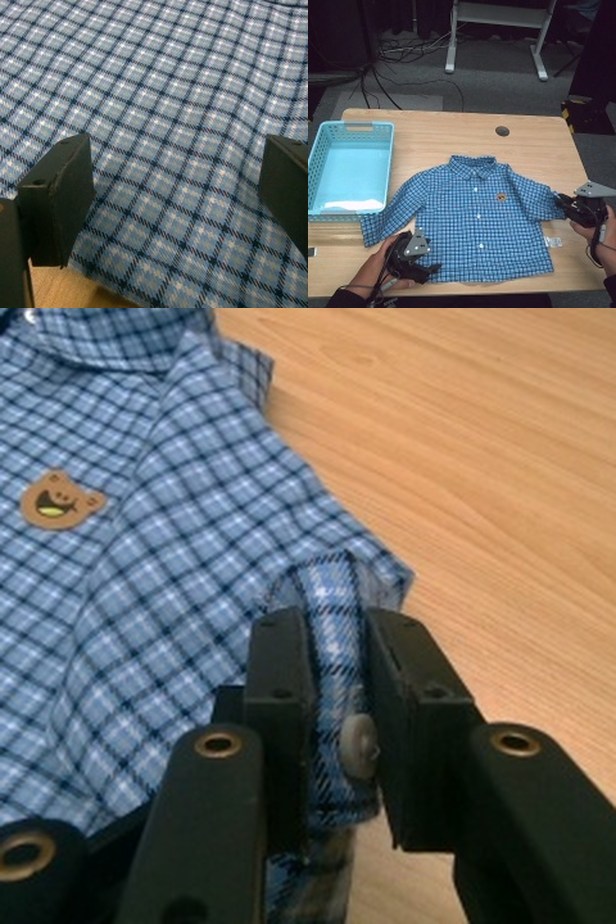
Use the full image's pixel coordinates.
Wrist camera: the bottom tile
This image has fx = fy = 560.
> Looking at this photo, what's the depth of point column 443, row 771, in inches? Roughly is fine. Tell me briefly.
Roughly 3 in from the viewpoint.
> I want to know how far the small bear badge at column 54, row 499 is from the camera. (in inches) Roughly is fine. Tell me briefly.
Maybe 8 in.
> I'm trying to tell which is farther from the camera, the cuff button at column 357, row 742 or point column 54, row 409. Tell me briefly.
point column 54, row 409
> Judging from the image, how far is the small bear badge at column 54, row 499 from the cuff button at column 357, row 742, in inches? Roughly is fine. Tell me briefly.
They're about 7 in apart.
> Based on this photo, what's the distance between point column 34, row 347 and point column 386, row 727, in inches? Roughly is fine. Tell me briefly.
9 in
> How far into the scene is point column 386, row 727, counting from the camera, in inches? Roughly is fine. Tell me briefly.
That's 3 in.
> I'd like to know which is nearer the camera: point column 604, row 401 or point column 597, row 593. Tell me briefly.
It's point column 597, row 593.
